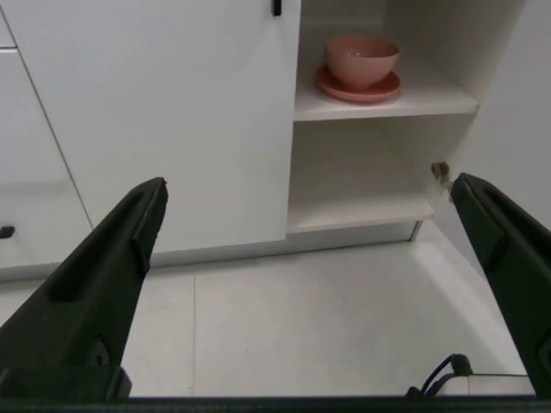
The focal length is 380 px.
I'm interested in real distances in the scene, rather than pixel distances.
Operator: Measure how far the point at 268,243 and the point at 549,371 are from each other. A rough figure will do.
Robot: 0.79m.
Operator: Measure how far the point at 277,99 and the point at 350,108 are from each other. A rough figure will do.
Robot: 0.14m.
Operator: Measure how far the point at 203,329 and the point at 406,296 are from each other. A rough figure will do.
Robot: 0.44m.
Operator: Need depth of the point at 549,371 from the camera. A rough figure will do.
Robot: 0.08m.
